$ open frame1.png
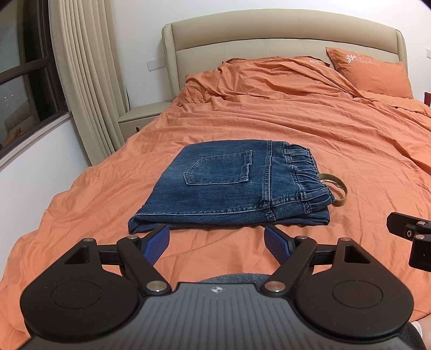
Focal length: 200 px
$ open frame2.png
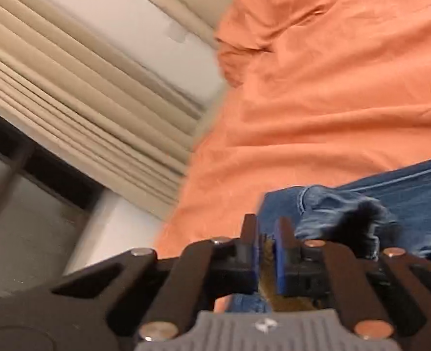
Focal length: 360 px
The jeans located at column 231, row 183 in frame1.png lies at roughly 34.1 cm from the camera.
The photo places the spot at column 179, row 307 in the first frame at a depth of 5.1 cm.
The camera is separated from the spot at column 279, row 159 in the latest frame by 52.3 cm.
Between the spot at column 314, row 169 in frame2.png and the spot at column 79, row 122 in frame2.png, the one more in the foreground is the spot at column 314, row 169 in frame2.png.
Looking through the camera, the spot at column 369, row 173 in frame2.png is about 35.1 cm away.
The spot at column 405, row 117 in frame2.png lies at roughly 31.3 cm from the camera.
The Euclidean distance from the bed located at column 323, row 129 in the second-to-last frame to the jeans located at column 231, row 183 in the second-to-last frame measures 37.8 cm.
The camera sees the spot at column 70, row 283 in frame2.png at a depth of 7.9 cm.
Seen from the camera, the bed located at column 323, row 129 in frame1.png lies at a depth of 52.0 cm.
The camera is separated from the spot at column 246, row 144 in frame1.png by 44.3 cm.
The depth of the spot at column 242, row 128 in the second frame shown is 72.9 cm.
